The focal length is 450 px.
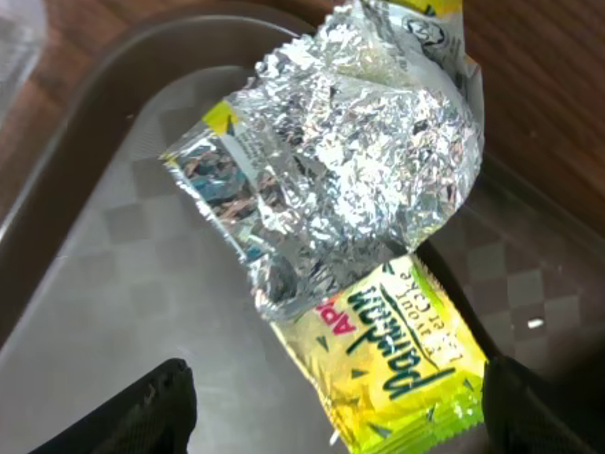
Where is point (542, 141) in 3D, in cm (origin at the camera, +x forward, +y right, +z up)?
(14.2, 8.0, 2.9)

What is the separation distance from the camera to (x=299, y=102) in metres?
0.107

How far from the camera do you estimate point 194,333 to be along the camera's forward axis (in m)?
0.153

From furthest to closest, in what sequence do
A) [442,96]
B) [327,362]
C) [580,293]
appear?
[580,293]
[327,362]
[442,96]

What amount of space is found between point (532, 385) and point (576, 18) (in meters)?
0.122

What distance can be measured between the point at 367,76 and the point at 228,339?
9.8 centimetres

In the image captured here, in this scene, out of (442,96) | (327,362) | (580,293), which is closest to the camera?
(442,96)

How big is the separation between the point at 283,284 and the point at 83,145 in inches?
3.04

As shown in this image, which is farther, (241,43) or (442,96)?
(241,43)

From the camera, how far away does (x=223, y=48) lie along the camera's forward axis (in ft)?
0.441

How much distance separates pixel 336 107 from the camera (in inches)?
4.09

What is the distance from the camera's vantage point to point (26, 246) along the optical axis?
14.7 cm

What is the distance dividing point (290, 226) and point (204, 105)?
52mm

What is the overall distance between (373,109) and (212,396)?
113 millimetres

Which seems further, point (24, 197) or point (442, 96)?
point (24, 197)

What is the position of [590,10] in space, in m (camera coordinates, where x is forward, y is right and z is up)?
(0.134, 0.092, 0.069)

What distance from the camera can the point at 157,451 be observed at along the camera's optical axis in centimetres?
8.5

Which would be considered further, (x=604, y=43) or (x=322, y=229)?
(x=604, y=43)

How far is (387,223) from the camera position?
0.109 meters

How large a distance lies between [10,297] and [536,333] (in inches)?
7.03

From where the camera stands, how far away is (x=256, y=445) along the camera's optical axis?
6.38 inches

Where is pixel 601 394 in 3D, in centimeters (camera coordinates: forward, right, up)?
(15.9, 11.2, -6.3)

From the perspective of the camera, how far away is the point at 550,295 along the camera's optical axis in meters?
0.151
